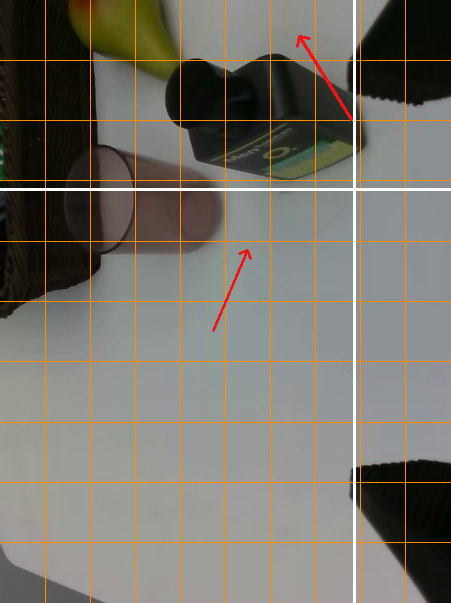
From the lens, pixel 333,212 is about 0.373 metres away.
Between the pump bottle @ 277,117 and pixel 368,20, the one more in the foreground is the pump bottle @ 277,117.
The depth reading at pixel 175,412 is 0.453 metres.
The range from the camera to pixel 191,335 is 0.443 metres.
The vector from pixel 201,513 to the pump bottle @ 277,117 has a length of 0.303 metres.
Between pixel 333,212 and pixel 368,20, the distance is 0.118 metres.
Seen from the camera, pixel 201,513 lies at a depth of 0.439 metres.
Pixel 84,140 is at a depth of 0.482 metres.
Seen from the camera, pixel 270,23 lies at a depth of 0.395 metres.
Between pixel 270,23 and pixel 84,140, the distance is 0.183 metres.
